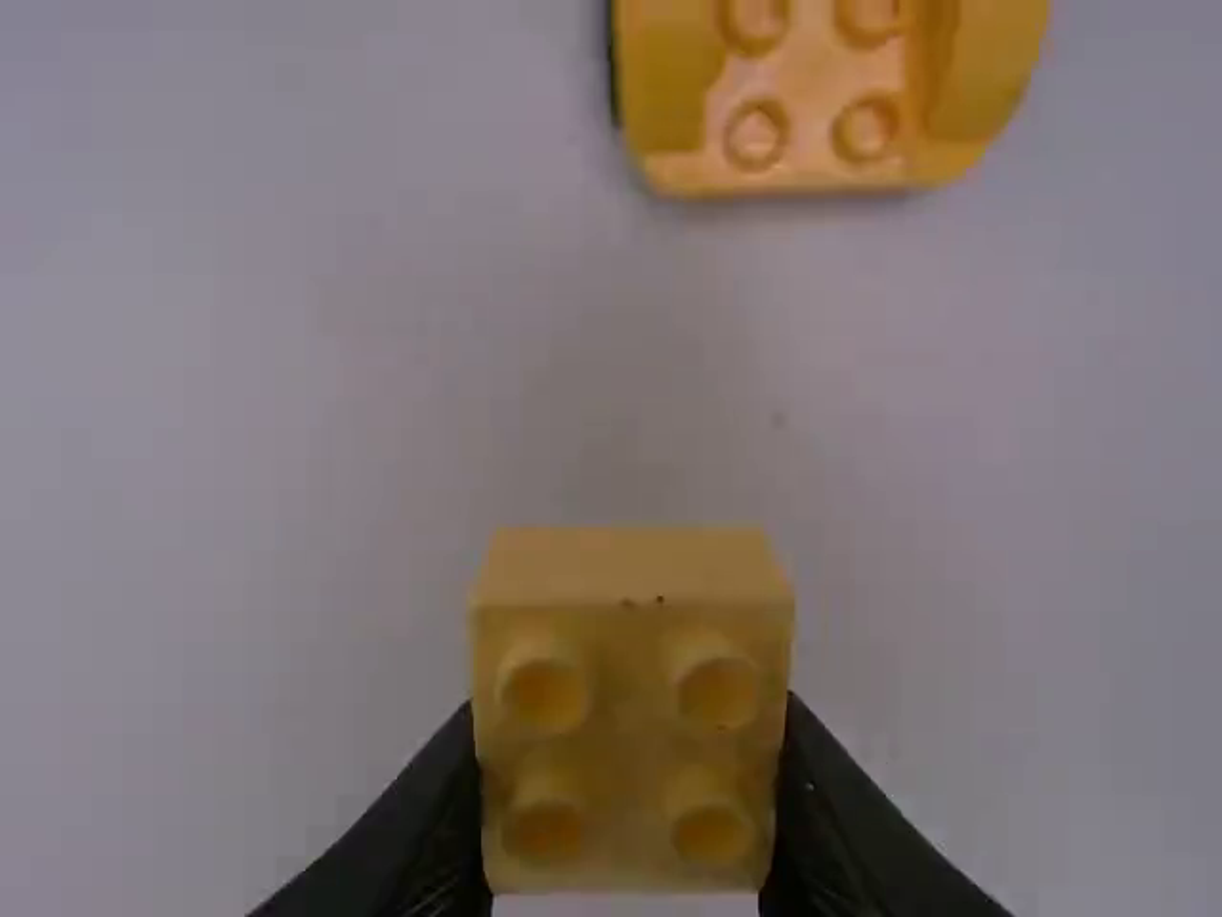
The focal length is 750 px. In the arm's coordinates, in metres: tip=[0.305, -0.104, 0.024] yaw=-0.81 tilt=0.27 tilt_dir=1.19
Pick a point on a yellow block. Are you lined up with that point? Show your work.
Yellow block: pixel (631, 575)
Spot straight below the gripper: (631, 736)
Gap right in the image ≈ 0.001 m
Gap up in the image ≈ 0.025 m
Image right, in the arm's axes = (cos(yaw), sin(yaw)) = (cos(-0.81), sin(-0.81)) = (0.689, -0.724)
Image up, in the arm's axes = (-sin(yaw), cos(yaw)) = (0.724, 0.689)
Move = gap right * image right + gap up * image up = 0.001 * (0.689, -0.724) + 0.025 * (0.724, 0.689) = (0.019, 0.017) m
Goal = tip + move = (0.305, -0.104) + (0.019, 0.017) = (0.324, -0.087) m
Distance to move = sqrt(0.019^2 + 0.017^2) = 0.025 m
Lined up (within 0.02 m)? 0.025 >= 0.02, so no
